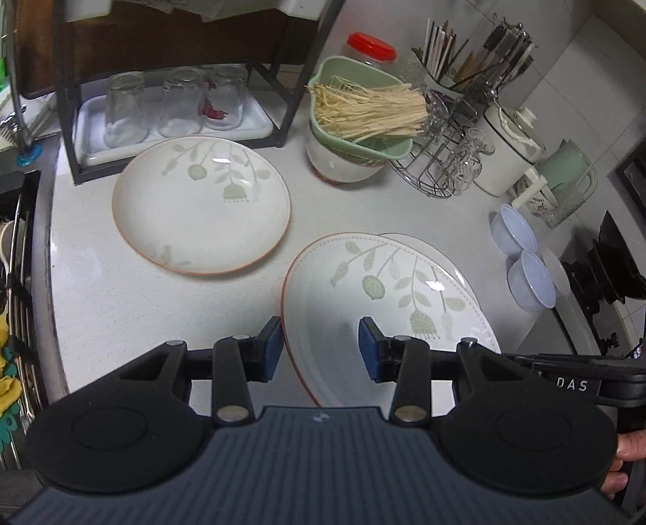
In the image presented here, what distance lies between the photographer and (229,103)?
36.8 centimetres

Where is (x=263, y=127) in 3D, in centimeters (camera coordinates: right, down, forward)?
(-8.3, -17.5, 38.9)

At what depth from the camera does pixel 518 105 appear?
3.169 feet

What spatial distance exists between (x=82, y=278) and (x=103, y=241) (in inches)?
1.76

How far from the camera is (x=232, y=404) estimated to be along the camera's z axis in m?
0.063

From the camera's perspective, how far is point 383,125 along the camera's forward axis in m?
0.343

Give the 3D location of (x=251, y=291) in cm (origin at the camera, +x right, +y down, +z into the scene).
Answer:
(-6.8, 3.5, 28.1)

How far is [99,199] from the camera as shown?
261 millimetres

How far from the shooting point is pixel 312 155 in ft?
1.207

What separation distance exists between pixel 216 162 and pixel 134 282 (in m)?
0.171

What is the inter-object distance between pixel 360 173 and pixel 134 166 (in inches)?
10.46

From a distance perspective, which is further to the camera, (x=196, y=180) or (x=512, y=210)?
(x=512, y=210)

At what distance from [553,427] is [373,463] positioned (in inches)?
1.67

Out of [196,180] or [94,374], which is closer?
[94,374]

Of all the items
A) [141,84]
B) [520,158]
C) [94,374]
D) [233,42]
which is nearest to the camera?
[94,374]

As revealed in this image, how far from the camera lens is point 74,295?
0.202m

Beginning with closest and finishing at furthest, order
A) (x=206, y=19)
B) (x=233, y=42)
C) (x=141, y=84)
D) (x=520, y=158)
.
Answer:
(x=206, y=19), (x=141, y=84), (x=233, y=42), (x=520, y=158)

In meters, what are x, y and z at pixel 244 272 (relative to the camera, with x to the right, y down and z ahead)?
(-0.076, 0.017, 0.289)

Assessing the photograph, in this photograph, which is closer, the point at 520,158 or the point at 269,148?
the point at 269,148

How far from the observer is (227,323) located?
0.255m

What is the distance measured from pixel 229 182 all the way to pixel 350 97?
7.08 inches

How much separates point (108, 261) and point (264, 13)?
34.2 centimetres

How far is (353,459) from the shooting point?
47 mm
